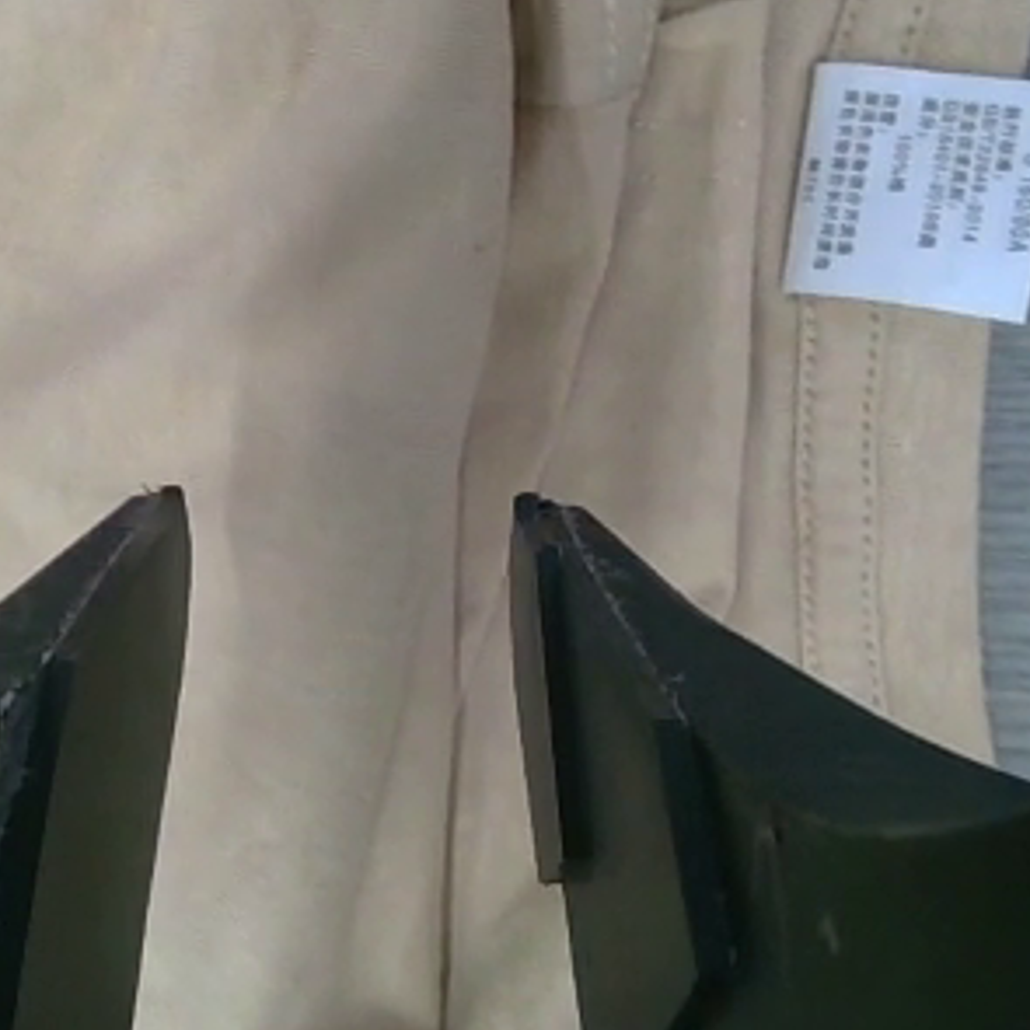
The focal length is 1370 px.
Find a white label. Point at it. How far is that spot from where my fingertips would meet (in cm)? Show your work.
Where the fingertips would meet: at (349, 544), depth ≈ 14.9 cm
White label: at (927, 186), depth ≈ 17.8 cm
Forward = object depth - fingertip depth = 17.8 - 14.9 = 2.9 cm
Right of the fingertips ≈ 7.5 cm
Down from the fingertips ≈ -4.3 cm
Total distance = √(forward² + right² + down²) = √(2.9² + 7.5² + (-4.3)²) = 9.1 cm
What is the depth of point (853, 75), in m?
0.182
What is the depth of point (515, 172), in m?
0.186
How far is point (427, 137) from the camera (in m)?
0.169
